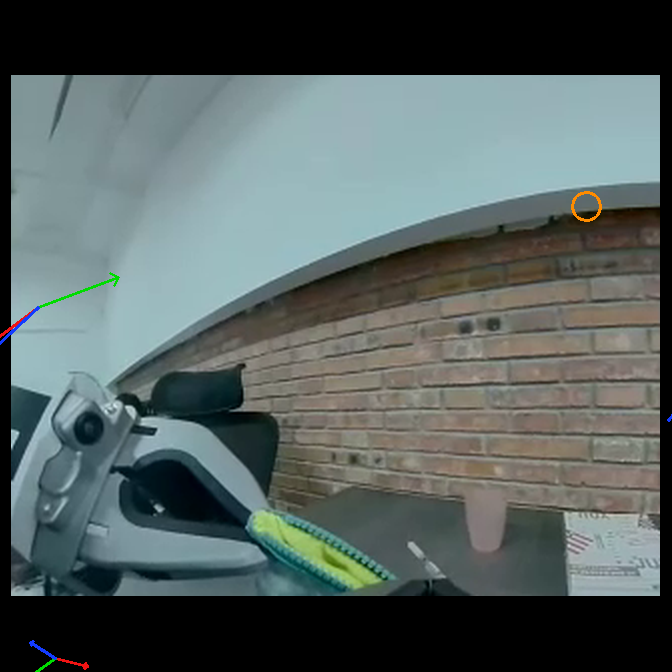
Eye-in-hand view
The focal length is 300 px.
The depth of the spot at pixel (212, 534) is 0.129m.
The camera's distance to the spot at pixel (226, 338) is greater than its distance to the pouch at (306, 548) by 1.449m.
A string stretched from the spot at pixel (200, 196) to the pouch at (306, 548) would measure 1.947m.
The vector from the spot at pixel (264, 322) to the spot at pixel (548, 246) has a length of 1.066m.
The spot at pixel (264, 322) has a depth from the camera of 1.329m.
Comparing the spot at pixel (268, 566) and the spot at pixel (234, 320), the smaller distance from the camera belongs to the spot at pixel (268, 566).
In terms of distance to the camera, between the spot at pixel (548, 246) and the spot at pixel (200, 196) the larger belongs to the spot at pixel (200, 196).
